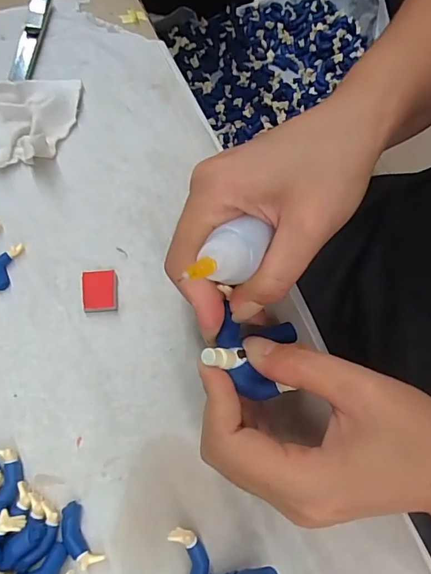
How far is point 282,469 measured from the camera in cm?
14.6

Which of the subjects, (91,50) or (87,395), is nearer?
(87,395)

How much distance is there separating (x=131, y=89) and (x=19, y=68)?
0.249ft

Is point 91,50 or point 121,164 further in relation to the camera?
point 91,50

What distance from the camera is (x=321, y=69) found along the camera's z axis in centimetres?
60.8

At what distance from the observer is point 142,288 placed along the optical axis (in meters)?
0.239

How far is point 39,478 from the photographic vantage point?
204 mm

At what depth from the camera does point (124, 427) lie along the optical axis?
0.213 meters

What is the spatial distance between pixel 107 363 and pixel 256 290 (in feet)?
0.319

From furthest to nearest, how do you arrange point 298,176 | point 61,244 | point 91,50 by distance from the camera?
point 91,50 > point 61,244 > point 298,176

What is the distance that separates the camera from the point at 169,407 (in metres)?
0.217

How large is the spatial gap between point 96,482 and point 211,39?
602mm

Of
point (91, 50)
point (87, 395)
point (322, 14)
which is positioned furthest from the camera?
point (322, 14)

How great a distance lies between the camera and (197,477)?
0.205 m

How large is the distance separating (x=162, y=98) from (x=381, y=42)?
0.446 feet

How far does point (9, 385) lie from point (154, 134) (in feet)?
0.568

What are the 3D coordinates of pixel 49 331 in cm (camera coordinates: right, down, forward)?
(-9.0, 2.5, 23.1)

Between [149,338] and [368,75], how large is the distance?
164 millimetres

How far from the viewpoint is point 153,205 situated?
0.258m

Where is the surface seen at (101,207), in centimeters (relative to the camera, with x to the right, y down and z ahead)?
(-6.8, -4.7, 25.9)

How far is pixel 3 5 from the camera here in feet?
1.049

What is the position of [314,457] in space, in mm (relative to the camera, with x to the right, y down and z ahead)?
(35, 60, 147)

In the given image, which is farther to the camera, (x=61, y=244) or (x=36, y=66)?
(x=36, y=66)
